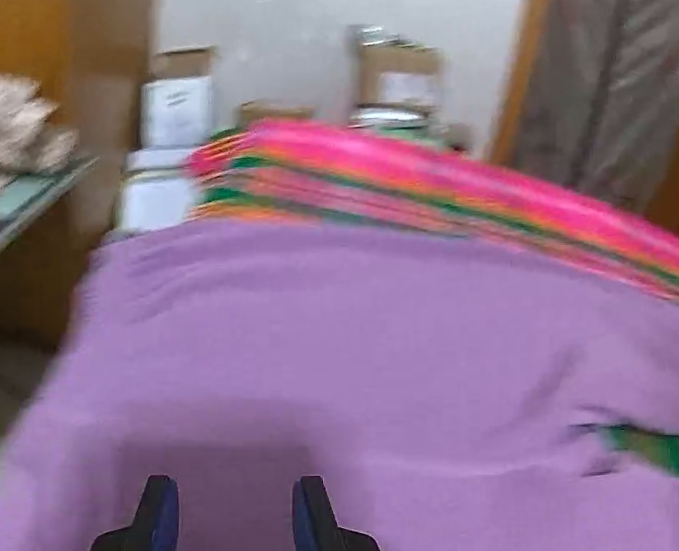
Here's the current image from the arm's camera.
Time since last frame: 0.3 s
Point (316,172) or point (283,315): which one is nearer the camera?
point (283,315)

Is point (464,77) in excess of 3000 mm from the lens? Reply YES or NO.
NO

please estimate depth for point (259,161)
around 452 mm

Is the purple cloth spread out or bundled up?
It is spread out, with a few wrinkles.

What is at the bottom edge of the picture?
The two dark fingers of a gripper are there.

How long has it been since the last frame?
It has been 0.3 seconds since the last frame.

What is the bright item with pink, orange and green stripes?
It is a striped cloth.

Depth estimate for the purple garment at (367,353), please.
around 239 mm

